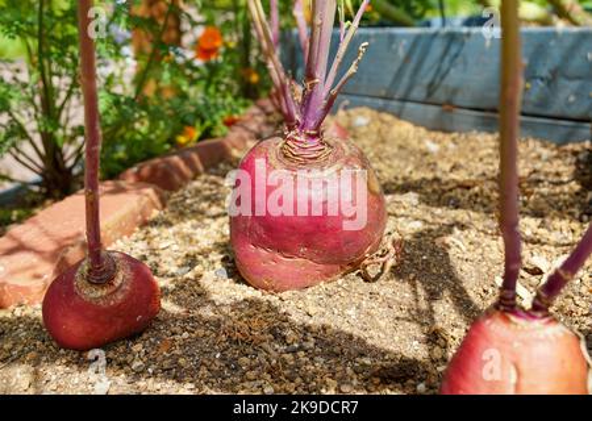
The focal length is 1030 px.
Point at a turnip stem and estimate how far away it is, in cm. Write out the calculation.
Position in the image: (342, 83)
Opposite edges: (317, 126), (367, 44)
Span in pixels = √((367 − 317)² + (126 − 44)²) = 96 px
True span ≈ 6.6 cm
Depth = focal length × true span ÷ span in pixels = 1030 × 6.6 ÷ 96 = 70.8 cm
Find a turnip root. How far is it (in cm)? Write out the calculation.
Position in the image: (307, 234)
Opposite edges: (242, 275), (369, 167)
Span in pixels = √((369 − 242)² + (275 − 167)²) = 167 px
True span ≈ 11.4 cm
Depth = focal length × true span ÷ span in pixels = 1030 × 11.4 ÷ 167 = 70.3 cm
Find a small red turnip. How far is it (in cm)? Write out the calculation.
Position in the image: (100, 304)
Opposite edges: (44, 322), (157, 286)
Span in pixels = √((157 − 44)² + (322 − 286)²) = 119 px
True span ≈ 7.5 cm
Depth = focal length × true span ÷ span in pixels = 1030 × 7.5 ÷ 119 = 64.9 cm
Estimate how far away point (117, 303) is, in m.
0.648
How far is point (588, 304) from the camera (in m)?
0.702
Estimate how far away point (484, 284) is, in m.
0.733
